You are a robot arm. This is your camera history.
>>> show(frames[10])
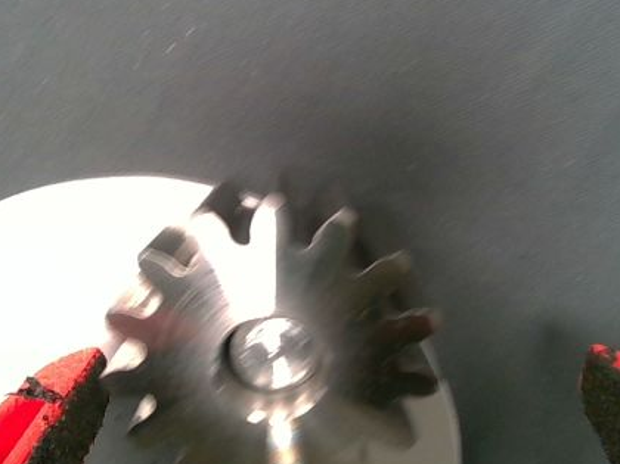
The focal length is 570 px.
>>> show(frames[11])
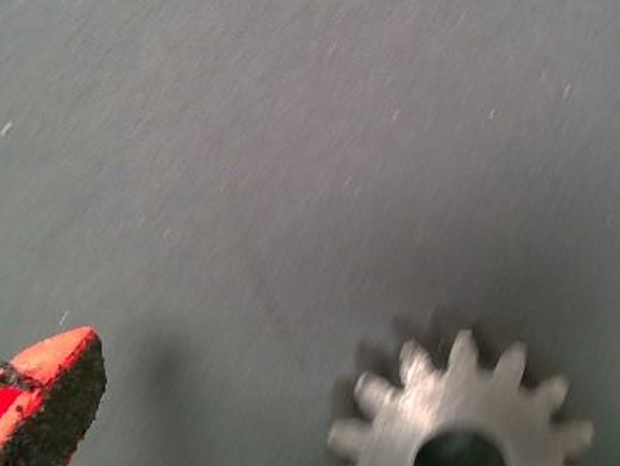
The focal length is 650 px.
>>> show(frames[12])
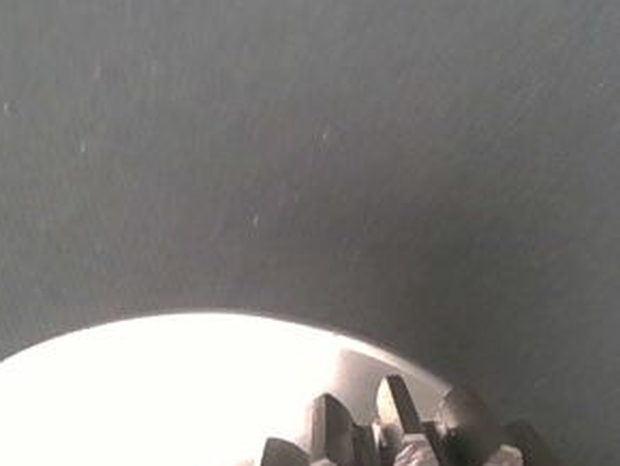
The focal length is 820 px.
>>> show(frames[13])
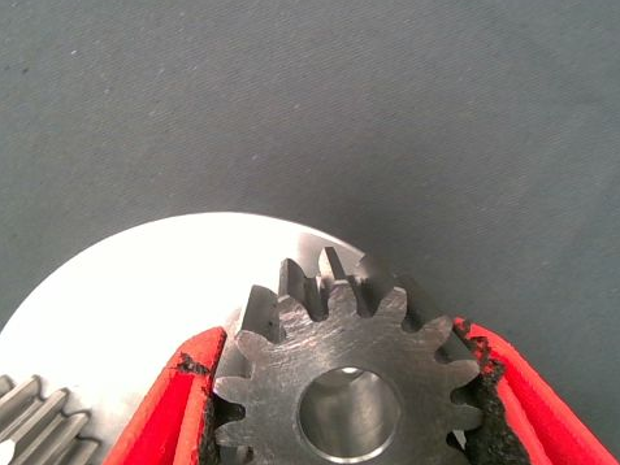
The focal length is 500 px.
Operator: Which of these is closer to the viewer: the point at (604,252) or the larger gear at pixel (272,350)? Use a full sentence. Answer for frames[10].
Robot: Of the point at (604,252) and the larger gear at pixel (272,350), the camera is closer to the larger gear at pixel (272,350).
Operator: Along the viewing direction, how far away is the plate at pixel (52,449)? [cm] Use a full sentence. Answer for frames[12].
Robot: The z-distance from the camera to the plate at pixel (52,449) is 12cm.
